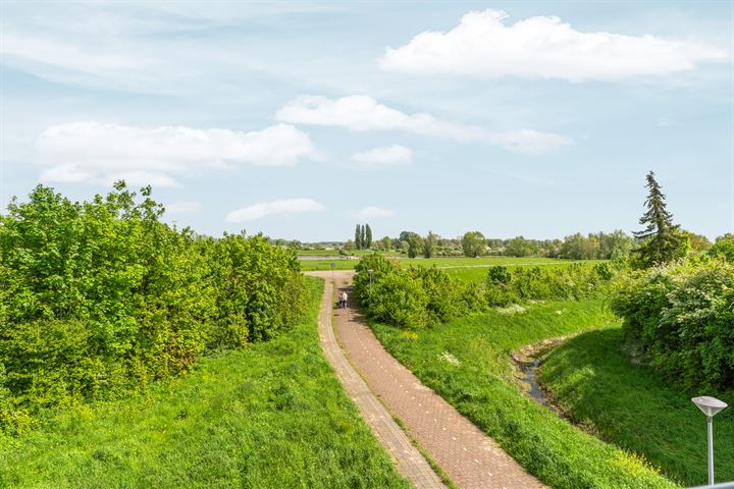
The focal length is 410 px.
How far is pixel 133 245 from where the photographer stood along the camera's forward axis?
16.3m

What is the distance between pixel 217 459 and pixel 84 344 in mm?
6833

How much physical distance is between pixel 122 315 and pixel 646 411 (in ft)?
73.8

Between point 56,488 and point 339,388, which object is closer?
point 56,488

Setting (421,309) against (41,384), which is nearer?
(41,384)

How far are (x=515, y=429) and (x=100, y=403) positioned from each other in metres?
14.7

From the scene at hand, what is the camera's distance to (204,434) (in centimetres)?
1312

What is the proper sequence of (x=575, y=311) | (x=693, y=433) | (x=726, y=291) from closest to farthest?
(x=693, y=433), (x=726, y=291), (x=575, y=311)

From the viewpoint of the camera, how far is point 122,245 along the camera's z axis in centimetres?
1595

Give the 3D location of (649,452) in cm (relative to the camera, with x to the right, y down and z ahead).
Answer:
(1071, 790, 1551)

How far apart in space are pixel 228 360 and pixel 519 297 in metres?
28.4

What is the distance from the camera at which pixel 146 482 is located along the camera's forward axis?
10930 millimetres

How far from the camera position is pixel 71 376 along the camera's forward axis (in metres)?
14.3

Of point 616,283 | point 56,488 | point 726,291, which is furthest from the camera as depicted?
point 616,283

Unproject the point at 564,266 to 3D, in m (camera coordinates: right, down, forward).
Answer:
(27.66, 3.07, 57.41)

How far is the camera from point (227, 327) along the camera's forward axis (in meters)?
21.9

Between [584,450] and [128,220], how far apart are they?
19.2 meters

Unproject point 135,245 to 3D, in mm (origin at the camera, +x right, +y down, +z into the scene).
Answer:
(-9284, 20, 16391)

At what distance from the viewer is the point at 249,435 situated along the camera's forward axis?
42.9 feet

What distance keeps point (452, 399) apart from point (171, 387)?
37.9ft

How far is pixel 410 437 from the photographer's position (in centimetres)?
1392

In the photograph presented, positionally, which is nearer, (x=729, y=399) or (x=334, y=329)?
(x=729, y=399)

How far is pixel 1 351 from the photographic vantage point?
12.8 metres
